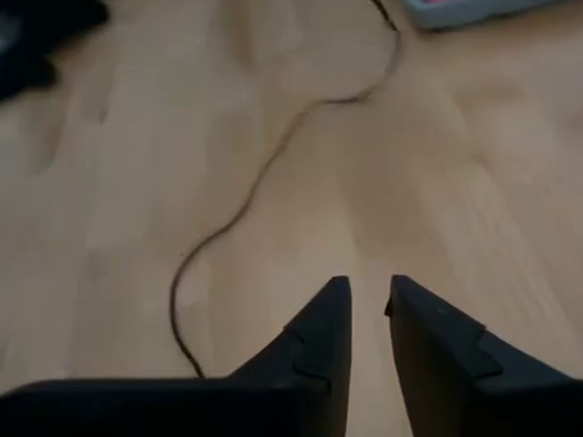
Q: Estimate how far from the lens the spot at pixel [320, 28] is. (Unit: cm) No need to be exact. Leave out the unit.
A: 35
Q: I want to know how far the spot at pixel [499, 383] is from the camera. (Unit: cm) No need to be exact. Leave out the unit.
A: 5
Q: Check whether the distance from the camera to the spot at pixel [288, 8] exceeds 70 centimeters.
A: No.
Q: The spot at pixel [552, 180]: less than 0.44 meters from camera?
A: Yes.
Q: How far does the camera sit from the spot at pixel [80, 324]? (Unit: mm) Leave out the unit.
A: 257
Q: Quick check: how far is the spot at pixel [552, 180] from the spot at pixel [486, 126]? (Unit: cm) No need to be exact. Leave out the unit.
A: 5
